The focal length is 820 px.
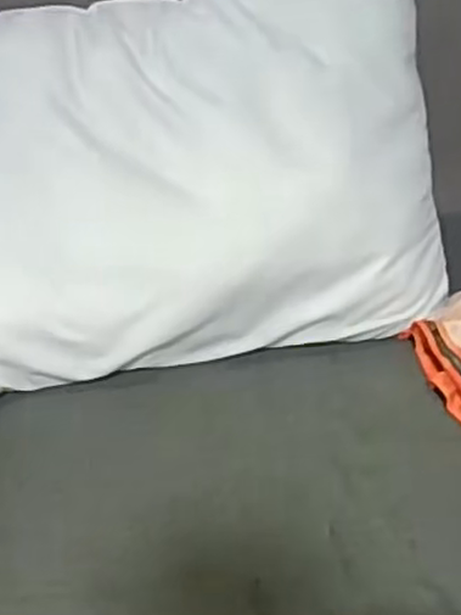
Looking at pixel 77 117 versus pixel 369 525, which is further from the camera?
pixel 77 117

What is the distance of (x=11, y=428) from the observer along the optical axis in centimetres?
58.3

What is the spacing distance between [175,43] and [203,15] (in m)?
0.034

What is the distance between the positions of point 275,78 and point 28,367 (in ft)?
0.884

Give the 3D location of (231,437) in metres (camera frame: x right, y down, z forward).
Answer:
(0.001, 0.091, 0.567)

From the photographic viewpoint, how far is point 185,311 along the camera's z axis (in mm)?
602

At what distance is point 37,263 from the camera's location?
1.926 feet

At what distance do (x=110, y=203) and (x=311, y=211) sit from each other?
145 mm

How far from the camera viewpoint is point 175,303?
23.66 inches

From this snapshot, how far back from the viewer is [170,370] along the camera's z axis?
2.058 feet

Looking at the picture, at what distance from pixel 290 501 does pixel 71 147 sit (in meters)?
0.289

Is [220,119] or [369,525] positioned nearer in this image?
[369,525]

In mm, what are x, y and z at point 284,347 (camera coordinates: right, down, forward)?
(41, 32, 637)

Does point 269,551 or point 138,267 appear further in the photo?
point 138,267

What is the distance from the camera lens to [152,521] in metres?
0.506

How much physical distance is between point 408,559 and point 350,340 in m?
0.203

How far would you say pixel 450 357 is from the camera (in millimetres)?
612

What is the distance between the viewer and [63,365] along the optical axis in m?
0.592

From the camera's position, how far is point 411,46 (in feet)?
2.134

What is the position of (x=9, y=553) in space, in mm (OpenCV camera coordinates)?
(-138, 153, 490)

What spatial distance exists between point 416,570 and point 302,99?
1.066 ft
